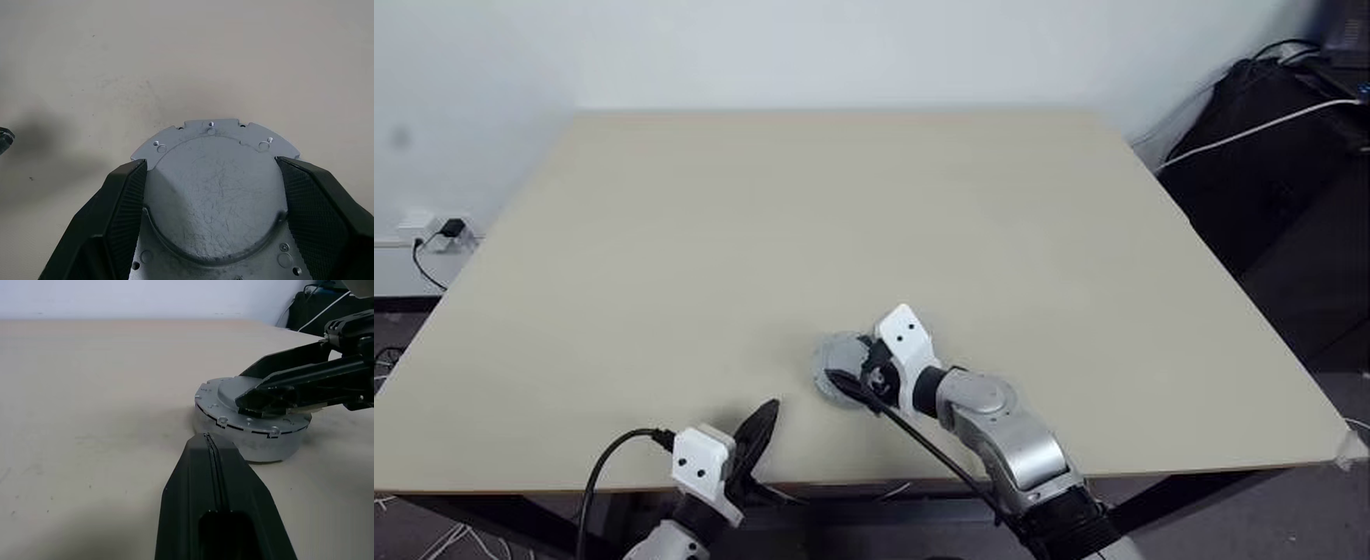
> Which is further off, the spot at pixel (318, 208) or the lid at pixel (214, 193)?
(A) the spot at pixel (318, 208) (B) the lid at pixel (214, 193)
B
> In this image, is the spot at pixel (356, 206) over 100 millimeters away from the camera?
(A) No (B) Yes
A
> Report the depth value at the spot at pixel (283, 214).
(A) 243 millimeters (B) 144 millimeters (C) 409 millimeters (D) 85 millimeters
D
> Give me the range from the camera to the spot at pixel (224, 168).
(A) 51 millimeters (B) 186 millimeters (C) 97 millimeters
C
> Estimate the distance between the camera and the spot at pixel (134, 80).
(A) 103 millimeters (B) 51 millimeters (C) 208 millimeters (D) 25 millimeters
C
